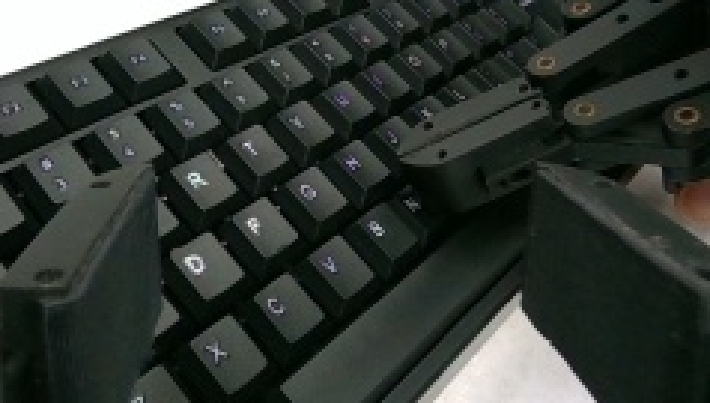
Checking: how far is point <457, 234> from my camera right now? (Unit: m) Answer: 0.187 m.
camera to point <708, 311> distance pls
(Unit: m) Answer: 0.069 m.
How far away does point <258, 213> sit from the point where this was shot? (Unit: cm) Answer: 16.2 cm.
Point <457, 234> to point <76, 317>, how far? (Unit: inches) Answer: 5.3 in.
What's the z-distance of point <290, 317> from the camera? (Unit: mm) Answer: 151 mm.
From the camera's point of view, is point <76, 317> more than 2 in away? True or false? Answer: True.
